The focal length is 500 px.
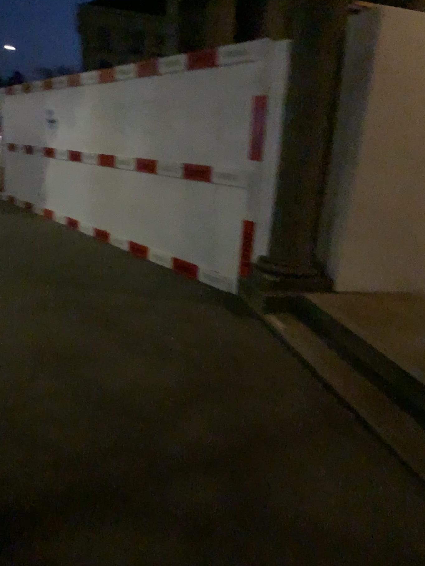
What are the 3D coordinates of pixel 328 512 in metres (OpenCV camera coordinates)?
(0.45, 0.88, 1.91)

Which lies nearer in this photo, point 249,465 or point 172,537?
point 172,537

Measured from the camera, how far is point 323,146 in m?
3.80

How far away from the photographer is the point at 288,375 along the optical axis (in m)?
3.02

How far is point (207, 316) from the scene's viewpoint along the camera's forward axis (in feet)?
12.9

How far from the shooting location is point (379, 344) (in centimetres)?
313

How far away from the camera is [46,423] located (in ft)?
7.73

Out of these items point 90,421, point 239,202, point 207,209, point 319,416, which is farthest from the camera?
point 207,209

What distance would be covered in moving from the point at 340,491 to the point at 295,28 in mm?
3164

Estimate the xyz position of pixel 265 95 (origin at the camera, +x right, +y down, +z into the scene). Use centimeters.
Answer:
(43, -151, 399)

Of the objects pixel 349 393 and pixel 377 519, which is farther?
pixel 349 393

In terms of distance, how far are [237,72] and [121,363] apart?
2657 mm

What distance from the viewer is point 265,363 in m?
3.17

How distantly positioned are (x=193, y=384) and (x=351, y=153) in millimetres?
2213

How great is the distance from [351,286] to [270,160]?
123 cm

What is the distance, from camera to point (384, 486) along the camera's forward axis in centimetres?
206

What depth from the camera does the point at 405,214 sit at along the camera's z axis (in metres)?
4.02

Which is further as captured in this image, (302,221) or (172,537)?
(302,221)

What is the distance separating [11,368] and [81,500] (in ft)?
4.10

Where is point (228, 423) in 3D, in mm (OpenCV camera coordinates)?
(79, 702, 2470)

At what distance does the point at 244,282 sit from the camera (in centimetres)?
428

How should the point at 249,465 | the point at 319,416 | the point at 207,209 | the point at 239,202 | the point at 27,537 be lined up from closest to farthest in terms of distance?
the point at 27,537, the point at 249,465, the point at 319,416, the point at 239,202, the point at 207,209

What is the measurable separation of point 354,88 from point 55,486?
3.39m
